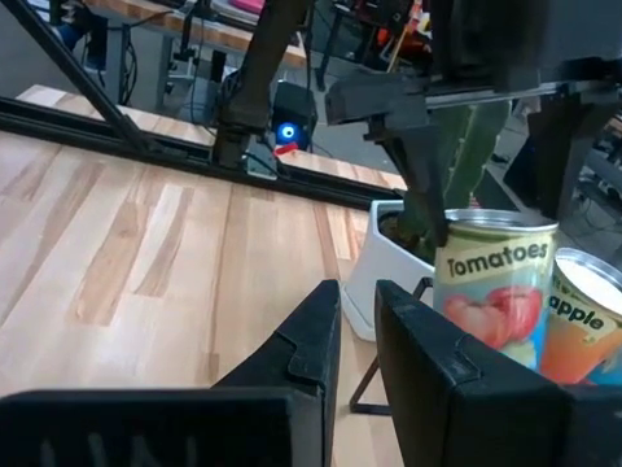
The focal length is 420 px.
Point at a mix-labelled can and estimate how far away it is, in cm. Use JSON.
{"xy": [598, 305], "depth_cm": 25.8}
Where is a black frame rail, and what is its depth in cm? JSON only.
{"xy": [112, 136], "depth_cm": 67.3}
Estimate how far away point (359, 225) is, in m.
0.731
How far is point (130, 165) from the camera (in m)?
0.653
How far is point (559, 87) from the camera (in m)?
0.237
